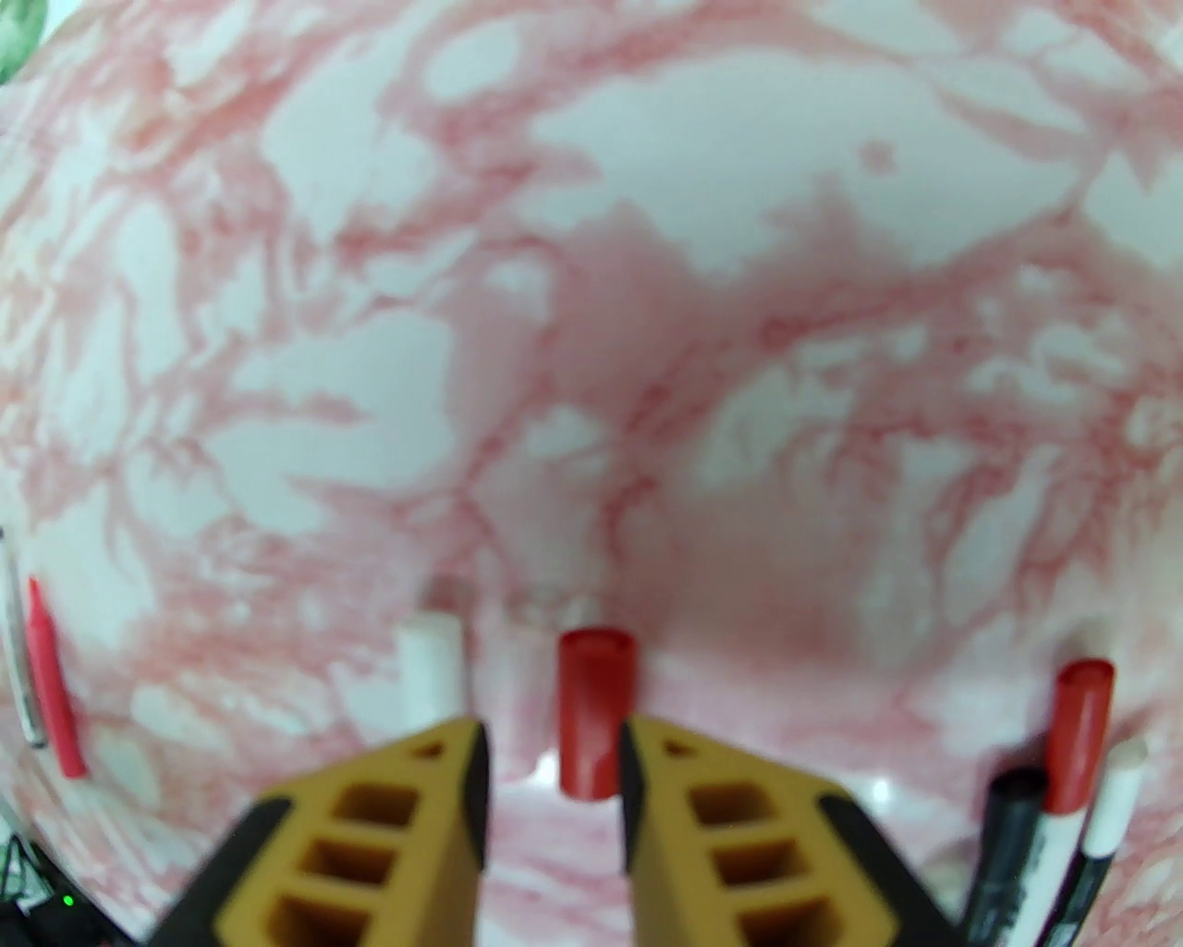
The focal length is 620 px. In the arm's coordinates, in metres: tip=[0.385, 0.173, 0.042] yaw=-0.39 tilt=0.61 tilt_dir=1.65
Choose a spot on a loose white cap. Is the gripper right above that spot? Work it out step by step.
Loose white cap: at (432, 667)
Spot straight below the gripper: (605, 701)
Gap right in the picture ≈ -0.040 m
Gap up in the picture ≈ 0.003 m
Picture right, in the arm's axes = (cos(yaw), sin(yaw)) = (cos(-0.39), sin(-0.39)) = (0.925, -0.380)
Picture up, in the arm's axes = (-sin(yaw), cos(yaw)) = (0.380, 0.925)
Move = gap right * picture right + gap up * picture up = -0.040 * (0.925, -0.380) + 0.003 * (0.380, 0.925) = (-0.036, 0.018) m
Goal = tip + move = (0.385, 0.173) + (-0.036, 0.018) = (0.349, 0.191) m
Length of the move = sqrt((-0.036)^2 + 0.018^2) = 0.040 m
Lined up (within 0.02 m)? 0.040 >= 0.02, so no
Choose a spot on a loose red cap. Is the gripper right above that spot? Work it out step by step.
Loose red cap: at (595, 711)
Spot straight below the gripper: (605, 701)
Gap right in the picture ≈ -0.002 m
Gap up in the picture ≈ -0.002 m
Picture right, in the arm's axes = (cos(yaw), sin(yaw)) = (cos(-0.39), sin(-0.39)) = (0.925, -0.380)
Picture up, in the arm's axes = (-sin(yaw), cos(yaw)) = (0.380, 0.925)
Move = gap right * picture right + gap up * picture up = -0.002 * (0.925, -0.380) + (-0.002) * (0.380, 0.925) = (-0.003, -0.001) m
Goal = tip + move = (0.385, 0.173) + (-0.003, -0.001) = (0.382, 0.172) m
Length of the move = sqrt((-0.003)^2 + (-0.001)^2) = 0.003 m
Lined up (within 0.02 m)? 0.003 < 0.02, so yes
